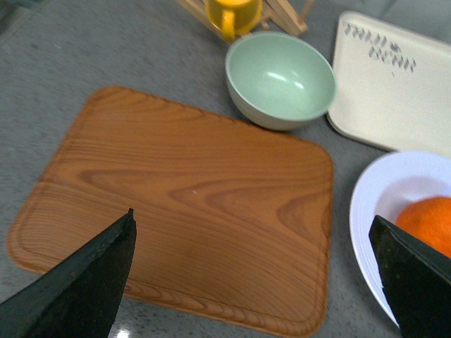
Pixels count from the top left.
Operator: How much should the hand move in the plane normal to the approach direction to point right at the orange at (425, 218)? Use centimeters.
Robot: 18.9 centimeters to the right, 11.1 centimeters down.
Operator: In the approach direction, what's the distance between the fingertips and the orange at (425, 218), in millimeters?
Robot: 138 millimeters.
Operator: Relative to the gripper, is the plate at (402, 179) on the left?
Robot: No.
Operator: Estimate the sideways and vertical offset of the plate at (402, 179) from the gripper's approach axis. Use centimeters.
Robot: 20.1 centimeters to the right, 10.6 centimeters down.
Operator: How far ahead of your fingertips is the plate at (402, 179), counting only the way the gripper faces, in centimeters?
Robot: 20.6 centimeters.
